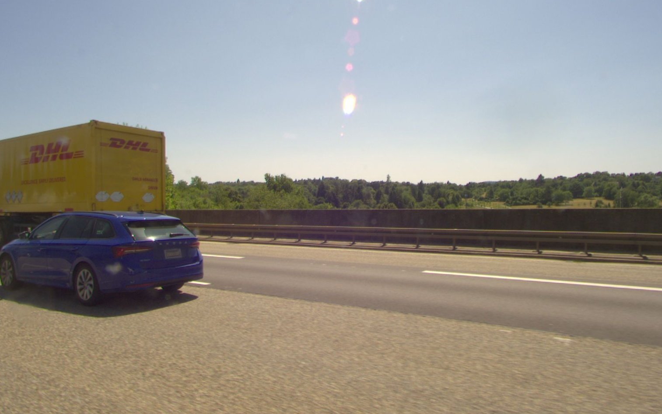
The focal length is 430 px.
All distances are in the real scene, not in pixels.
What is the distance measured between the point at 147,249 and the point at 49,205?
33.0 feet

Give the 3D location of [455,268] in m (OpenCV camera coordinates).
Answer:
(3.25, 1.54, 11.22)

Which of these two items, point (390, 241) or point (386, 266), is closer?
point (386, 266)

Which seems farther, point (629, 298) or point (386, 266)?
point (386, 266)

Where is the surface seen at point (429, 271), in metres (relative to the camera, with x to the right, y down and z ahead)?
(2.45, 1.53, 10.68)

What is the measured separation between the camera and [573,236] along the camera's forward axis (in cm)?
1284

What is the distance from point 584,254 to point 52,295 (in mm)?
13660

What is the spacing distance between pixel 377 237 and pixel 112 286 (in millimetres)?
12303

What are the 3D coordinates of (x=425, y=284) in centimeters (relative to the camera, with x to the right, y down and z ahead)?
(193, 151, 874)

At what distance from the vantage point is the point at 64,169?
1352cm

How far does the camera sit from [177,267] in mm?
6652

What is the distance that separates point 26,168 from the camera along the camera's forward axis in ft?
48.8

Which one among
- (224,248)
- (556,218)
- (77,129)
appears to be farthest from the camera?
(224,248)

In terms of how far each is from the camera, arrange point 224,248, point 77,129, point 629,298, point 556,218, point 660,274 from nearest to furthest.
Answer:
point 629,298, point 660,274, point 77,129, point 556,218, point 224,248

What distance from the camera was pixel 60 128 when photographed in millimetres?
13635

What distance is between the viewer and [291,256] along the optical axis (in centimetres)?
1399

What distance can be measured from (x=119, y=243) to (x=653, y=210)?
1429 centimetres

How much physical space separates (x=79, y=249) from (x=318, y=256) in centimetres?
806

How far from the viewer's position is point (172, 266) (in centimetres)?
657

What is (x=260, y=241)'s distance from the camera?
18560mm

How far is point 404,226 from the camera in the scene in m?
16.9

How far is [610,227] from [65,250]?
14.5 metres

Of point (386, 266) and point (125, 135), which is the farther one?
point (125, 135)
